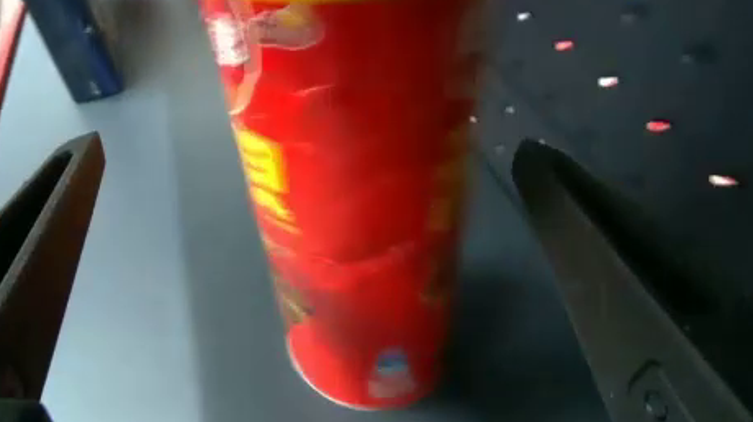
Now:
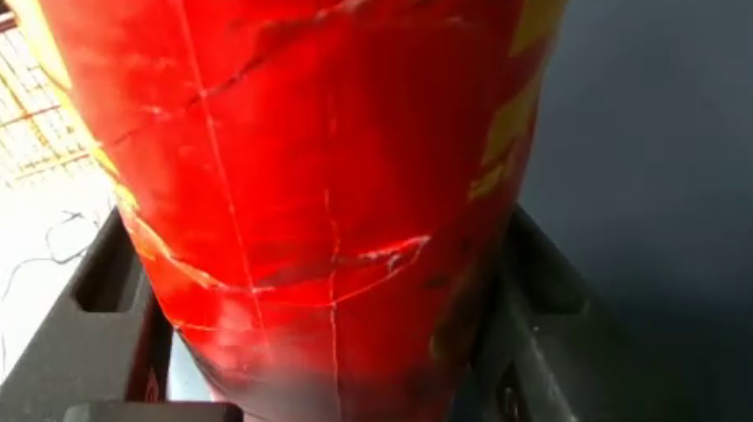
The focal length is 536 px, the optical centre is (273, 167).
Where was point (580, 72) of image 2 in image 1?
hidden
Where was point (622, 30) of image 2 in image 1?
hidden
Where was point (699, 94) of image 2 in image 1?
hidden
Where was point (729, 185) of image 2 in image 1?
hidden
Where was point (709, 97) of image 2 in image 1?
hidden
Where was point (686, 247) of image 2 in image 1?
[342, 421]
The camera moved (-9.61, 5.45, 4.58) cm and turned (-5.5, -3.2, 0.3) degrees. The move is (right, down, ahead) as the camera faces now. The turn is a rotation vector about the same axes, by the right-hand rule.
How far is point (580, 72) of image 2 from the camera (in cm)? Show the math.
Match in image 1: hidden, so can't triangulate
Depth by eye ≈ 22.8 cm
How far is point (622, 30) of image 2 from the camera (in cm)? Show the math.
Match in image 1: hidden, so can't triangulate
Depth by eye ≈ 23.7 cm
